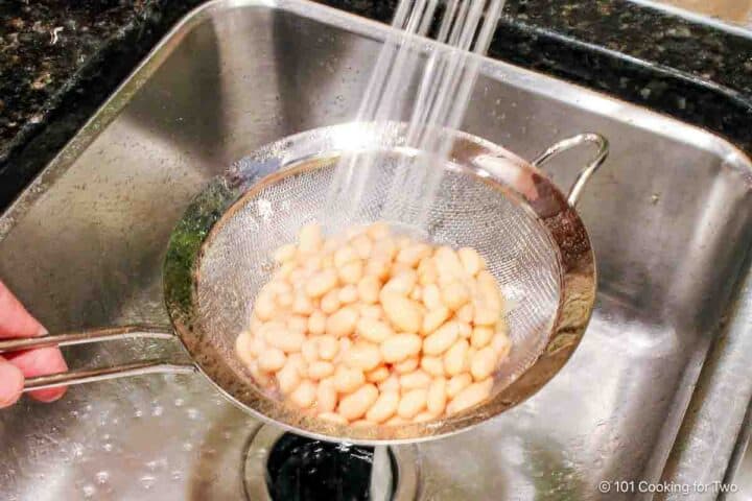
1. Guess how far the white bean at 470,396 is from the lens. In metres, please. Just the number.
0.551
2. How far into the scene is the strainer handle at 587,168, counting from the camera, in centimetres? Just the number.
58.4
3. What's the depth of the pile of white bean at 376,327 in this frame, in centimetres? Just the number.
57.4
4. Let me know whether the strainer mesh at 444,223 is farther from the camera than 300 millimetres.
yes
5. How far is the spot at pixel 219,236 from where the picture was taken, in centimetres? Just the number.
59.9
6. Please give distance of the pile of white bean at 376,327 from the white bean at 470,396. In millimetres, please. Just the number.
54
